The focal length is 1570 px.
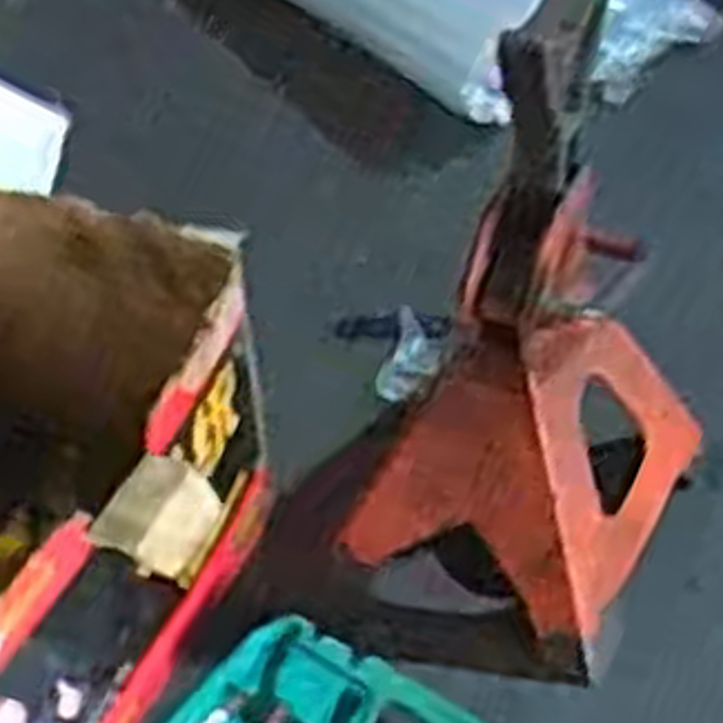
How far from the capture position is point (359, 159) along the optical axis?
3.932 ft

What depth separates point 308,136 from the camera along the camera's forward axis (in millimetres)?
1213

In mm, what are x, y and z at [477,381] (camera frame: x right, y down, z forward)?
(60, 11, 816)

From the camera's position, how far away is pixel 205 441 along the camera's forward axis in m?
0.807

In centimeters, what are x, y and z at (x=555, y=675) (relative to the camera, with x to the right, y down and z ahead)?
(10.5, 17.0, 84.0)

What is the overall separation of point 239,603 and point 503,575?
17.0 cm

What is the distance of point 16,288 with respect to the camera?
0.864m

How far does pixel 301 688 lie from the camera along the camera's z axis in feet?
2.659

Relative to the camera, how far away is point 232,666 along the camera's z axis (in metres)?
0.826

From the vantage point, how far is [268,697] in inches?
31.90

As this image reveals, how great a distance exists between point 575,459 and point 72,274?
28.5cm

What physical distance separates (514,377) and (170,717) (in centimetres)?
25.0

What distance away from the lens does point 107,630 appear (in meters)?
0.737

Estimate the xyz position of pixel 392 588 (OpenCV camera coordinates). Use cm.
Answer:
(1.8, 13.0, 89.4)

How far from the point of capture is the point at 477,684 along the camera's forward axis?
0.847 m
